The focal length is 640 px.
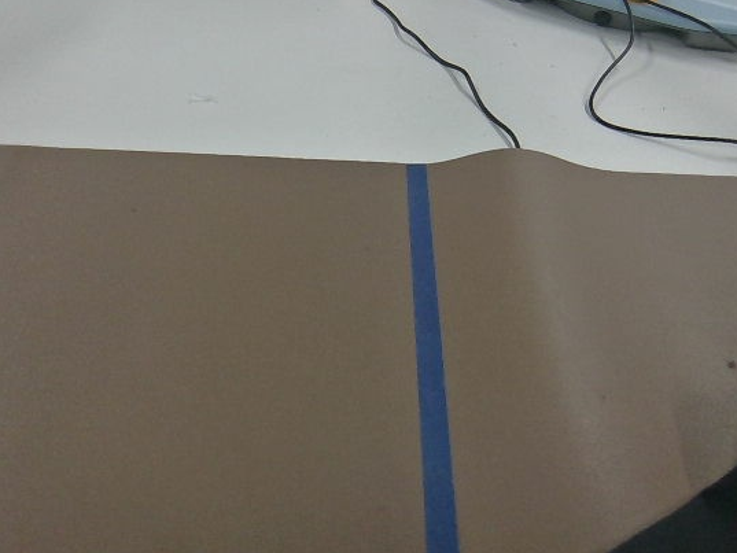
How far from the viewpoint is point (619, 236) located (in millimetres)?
291

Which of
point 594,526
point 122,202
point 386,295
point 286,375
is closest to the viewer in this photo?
point 594,526

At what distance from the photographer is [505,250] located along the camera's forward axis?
283 millimetres

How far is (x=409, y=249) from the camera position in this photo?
0.922ft

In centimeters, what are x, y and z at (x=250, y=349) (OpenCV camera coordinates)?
(-4.5, 2.8, 24.4)

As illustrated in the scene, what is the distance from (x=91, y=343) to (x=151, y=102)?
32.7cm

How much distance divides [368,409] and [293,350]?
0.125 feet

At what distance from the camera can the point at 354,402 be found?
23.1 centimetres

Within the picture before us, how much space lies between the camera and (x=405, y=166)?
0.318 metres

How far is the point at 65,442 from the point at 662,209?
274 millimetres

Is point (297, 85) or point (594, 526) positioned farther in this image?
point (297, 85)

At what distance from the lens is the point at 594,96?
55.8cm

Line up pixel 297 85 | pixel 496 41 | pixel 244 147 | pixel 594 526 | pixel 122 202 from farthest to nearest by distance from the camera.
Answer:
1. pixel 496 41
2. pixel 297 85
3. pixel 244 147
4. pixel 122 202
5. pixel 594 526

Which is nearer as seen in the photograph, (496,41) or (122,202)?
(122,202)

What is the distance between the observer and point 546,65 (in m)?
0.587

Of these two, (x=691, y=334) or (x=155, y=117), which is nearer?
(x=691, y=334)

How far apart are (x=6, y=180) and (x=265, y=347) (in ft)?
0.511

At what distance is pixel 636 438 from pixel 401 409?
0.084 meters

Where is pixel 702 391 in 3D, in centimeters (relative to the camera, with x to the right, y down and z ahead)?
(12.7, 4.4, 23.9)

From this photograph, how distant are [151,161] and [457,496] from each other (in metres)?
0.212

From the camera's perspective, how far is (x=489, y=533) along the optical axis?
201 mm

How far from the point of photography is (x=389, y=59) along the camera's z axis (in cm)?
58.0

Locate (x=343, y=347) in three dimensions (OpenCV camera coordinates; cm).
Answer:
(-0.9, 2.7, 24.6)
